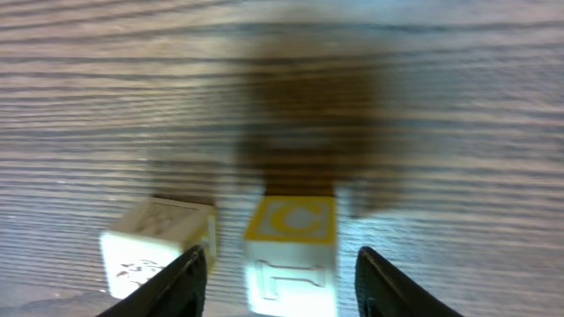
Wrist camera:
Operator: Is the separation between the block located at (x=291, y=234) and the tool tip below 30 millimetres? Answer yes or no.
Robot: Yes
